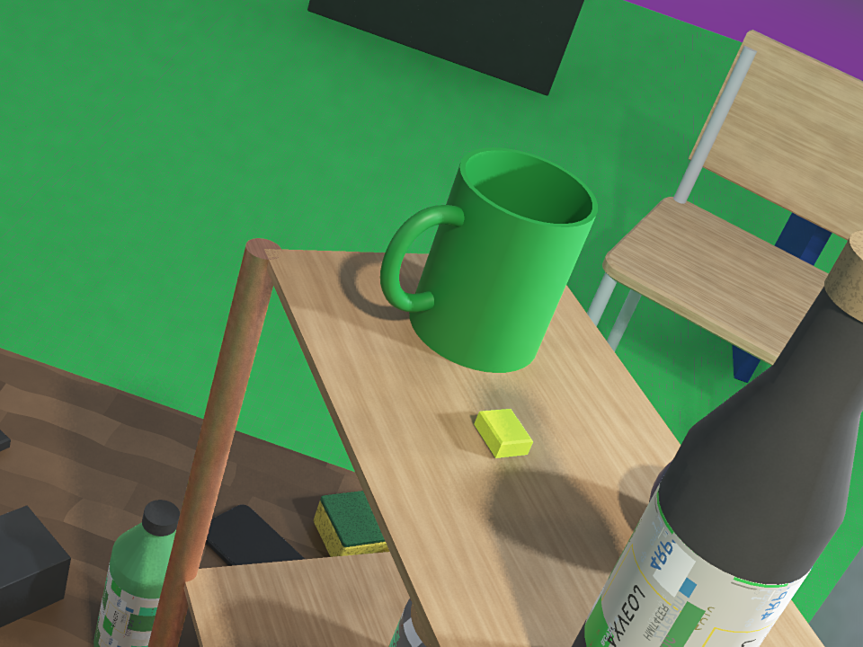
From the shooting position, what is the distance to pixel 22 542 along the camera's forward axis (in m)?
1.121

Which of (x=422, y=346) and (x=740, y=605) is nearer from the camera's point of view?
(x=740, y=605)

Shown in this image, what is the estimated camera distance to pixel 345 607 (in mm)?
875

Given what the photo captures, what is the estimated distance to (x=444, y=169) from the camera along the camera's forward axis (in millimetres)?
3463

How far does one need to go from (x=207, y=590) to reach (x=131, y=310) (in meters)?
1.779

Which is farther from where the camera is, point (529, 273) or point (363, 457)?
point (529, 273)

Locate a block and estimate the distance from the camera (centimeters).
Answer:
(502, 433), 61.5 centimeters

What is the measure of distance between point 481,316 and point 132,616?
22.28 inches

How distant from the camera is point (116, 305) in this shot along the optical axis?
255.4 centimetres

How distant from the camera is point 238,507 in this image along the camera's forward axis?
1303 millimetres

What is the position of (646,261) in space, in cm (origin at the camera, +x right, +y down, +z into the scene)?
(41.6, -11.9, 238.4)

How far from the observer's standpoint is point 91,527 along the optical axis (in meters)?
1.234

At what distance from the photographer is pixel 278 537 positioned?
4.215 feet

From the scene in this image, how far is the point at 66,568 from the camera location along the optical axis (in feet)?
3.701

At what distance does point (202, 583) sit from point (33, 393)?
591 mm

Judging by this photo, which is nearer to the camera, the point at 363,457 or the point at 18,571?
the point at 363,457

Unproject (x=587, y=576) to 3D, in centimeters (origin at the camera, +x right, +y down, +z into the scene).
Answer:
(7.2, 11.6, 56.7)

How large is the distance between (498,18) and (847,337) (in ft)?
12.251
